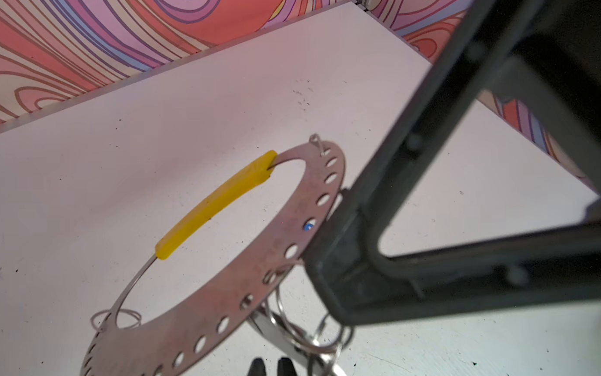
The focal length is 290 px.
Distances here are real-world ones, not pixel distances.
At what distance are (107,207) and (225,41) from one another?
0.396 m

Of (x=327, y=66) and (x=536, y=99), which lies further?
(x=327, y=66)

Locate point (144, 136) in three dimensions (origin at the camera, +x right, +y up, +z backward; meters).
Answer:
(-0.236, 0.072, -0.421)

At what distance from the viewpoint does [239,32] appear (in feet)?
1.999

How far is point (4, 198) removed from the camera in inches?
13.03

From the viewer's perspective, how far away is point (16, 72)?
1.254ft

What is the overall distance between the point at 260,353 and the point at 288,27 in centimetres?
58.2

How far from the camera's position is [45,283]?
0.294m

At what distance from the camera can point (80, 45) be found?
1.379 ft

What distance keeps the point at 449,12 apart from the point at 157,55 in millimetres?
592

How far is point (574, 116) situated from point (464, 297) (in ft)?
0.136

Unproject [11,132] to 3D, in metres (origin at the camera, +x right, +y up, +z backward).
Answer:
(-0.410, 0.073, -0.380)

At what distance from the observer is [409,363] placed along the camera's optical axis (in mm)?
336

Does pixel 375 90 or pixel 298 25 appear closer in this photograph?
pixel 375 90

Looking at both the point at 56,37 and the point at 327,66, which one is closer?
the point at 56,37

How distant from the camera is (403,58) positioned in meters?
0.648

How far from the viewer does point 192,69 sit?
516 millimetres
